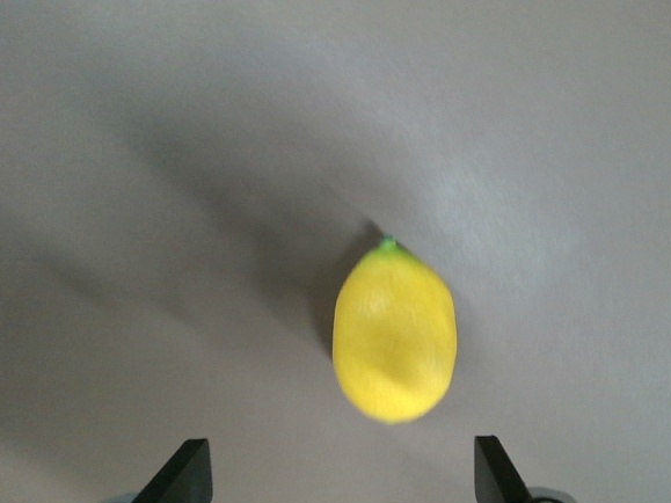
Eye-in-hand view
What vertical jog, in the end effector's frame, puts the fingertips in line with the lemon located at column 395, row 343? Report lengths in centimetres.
2.8 up
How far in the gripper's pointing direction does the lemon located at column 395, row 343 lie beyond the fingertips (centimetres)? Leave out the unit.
3.5
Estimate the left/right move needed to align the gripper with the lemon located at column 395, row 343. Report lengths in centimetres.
2.1 right
